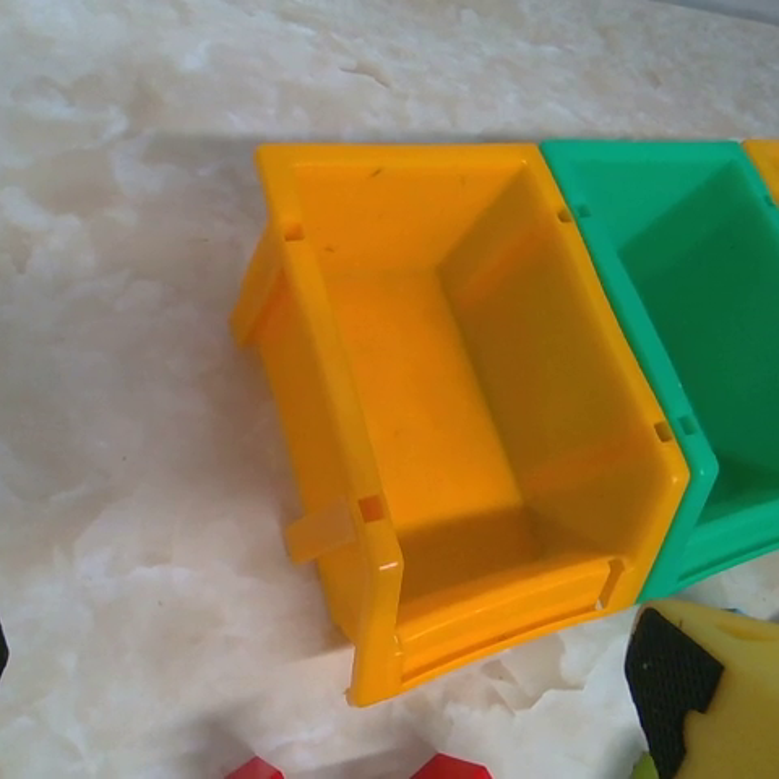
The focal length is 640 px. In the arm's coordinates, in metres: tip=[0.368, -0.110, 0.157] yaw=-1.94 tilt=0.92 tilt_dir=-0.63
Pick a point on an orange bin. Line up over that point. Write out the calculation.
Orange bin: pixel (492, 474)
Spot straight below the gripper: (175, 658)
Gap right in the picture ≈ 0.130 m
Gap up in the picture ≈ 0.077 m
Picture right, in the arm's axes = (cos(yaw), sin(yaw)) = (cos(-1.94), sin(-1.94)) = (-0.361, -0.933)
Picture up, in the arm's axes = (-sin(yaw), cos(yaw)) = (0.933, -0.361)
Move = gap right × picture right + gap up × picture up = 0.130 × (-0.361, -0.933) + 0.077 × (0.933, -0.361) = (0.025, -0.149) m
New position = tip + move = (0.368, -0.110) + (0.025, -0.149) = (0.393, -0.259) m
Distance to move = √(0.025² + (-0.149)²) = 0.151 m
Lined up before the move (within 0.02 m)? 0.151 ≥ 0.02, so no
